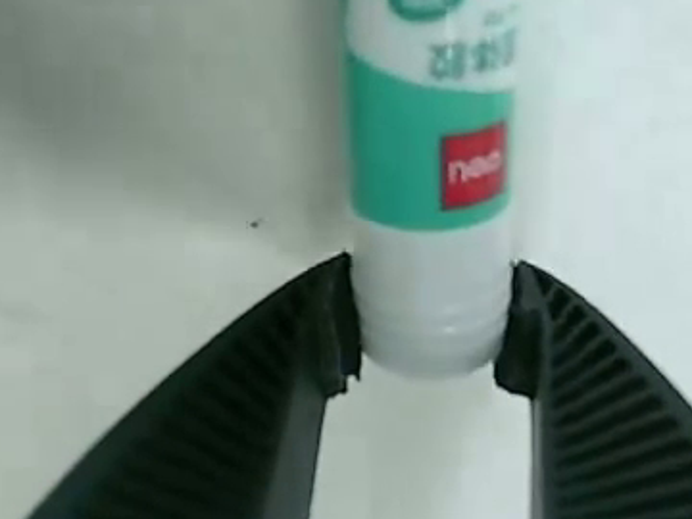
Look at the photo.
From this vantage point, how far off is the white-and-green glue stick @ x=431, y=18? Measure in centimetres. 10.0 centimetres.
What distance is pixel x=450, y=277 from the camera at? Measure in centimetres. I'd say 11.9 centimetres.
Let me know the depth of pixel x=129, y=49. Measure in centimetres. Looks like 12.7 centimetres.
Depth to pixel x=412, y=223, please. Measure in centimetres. Close to 11.5 centimetres.
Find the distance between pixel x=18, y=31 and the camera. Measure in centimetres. 12.9 centimetres, roughly.
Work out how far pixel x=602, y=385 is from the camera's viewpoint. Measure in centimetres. Roughly 10.5 centimetres.
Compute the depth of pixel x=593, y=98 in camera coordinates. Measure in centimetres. Roughly 13.5 centimetres from the viewpoint.
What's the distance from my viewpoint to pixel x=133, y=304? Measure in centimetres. It's roughly 15.3 centimetres from the lens.
